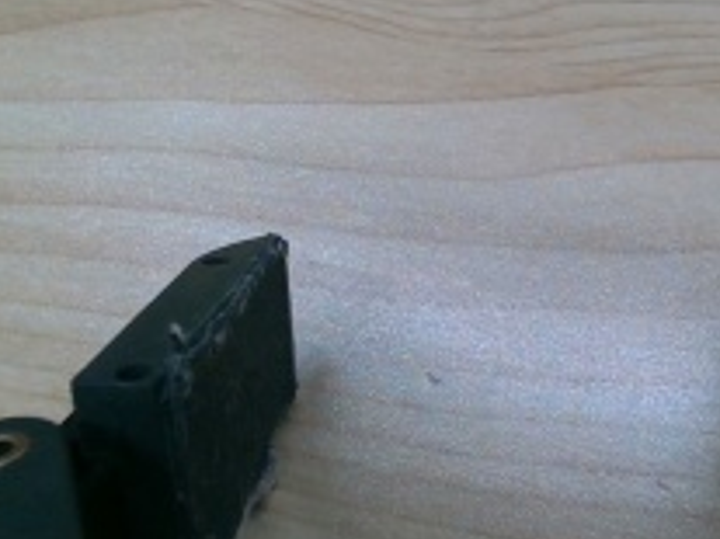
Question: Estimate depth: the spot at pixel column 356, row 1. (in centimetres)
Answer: approximately 14.0 cm

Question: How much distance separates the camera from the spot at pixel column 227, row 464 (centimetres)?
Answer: approximately 7.6 cm

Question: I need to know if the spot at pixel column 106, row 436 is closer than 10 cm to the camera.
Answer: yes

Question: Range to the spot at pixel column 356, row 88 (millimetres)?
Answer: approximately 131 mm

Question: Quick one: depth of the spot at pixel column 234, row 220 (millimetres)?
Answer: approximately 122 mm

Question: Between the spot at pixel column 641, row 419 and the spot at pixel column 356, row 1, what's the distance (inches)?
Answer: approximately 3.5 in

